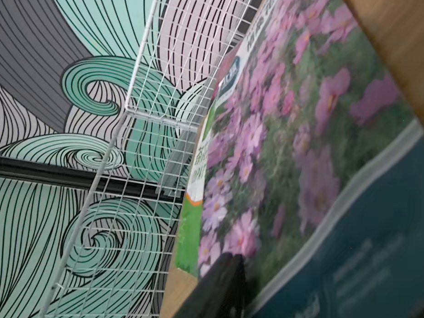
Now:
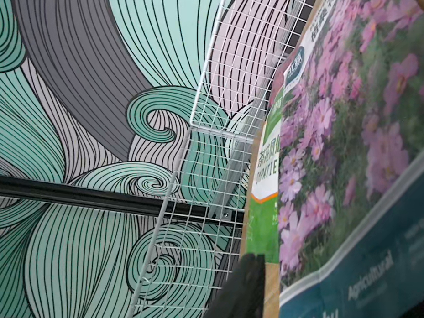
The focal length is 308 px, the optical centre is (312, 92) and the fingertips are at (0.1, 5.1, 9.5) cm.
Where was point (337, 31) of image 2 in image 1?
[272, 41]
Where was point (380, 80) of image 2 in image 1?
[312, 97]
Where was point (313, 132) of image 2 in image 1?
[242, 150]
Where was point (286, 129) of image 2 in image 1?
[215, 147]
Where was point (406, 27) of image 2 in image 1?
[340, 39]
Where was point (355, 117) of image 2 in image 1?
[286, 135]
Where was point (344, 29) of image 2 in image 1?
[279, 39]
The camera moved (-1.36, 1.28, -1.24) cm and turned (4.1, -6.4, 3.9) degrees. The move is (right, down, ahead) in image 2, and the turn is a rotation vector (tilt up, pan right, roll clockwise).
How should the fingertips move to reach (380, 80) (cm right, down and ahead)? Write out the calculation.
In image 1: (312, 97)
Lens distortion: small
With the camera's turn undone = (312, 97) rotated by (-4.1, 6.4, -3.9) degrees = (348, 118)
Shift in y = 118 - 80 = 38 px
Pixels from centre = 118 - 92 = 26 px
Depth = (focal length · move down - pixels from centre · move ahead) / shift = (308 · 1.28 - 26 · (-1.24)) / 38 = (394.24 - (-32.24)) / 38 = 426.48 / 38 = 11.2 cm
Right of the camera = (x - centre x) · depth / focal length = (380 - 312) · 11.2 / 308 = 2.5 cm
Down from the camera = (y - centre y) · depth / focal length = (80 - 92) · 11.2 / 308 = -0.4 cm
From the fingertips = (right, down, depth) - fingertips = (2.5, -0.4, 11.2) - (0.1, 5.1, 9.5) = (2.4, -5.5, 1.7) cm
Between the fingers? no
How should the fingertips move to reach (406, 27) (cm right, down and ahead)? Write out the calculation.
In image 1: (340, 39)
Lens distortion: small
With the camera's turn undone = (340, 39) rotated by (-4.1, 6.4, -3.9) degrees = (372, 58)
Shift in x = 372 - 406 = -34 px
Pixels from centre = 372 - 312 = 60 px
Depth = (focal length · move right - pixels from centre · move ahead) / shift = (308 · (-1.36) - 60 · (-1.24)) / (-34) = (-418.88 - (-74.4)) / (-34) = -344.48 / (-34) = 10.1 cm
Right of the camera = (x - centre x) · depth / focal length = (406 - 312) · 10.1 / 308 = 3.1 cm
Down from the camera = (y - centre y) · depth / focal length = (27 - 92) · 10.1 / 308 = -2.1 cm
From the fingertips = (right, down, depth) - fingertips = (3.1, -2.1, 10.1) - (0.1, 5.1, 9.5) = (3.0, -7.2, 0.6) cm
Between the fingers? no
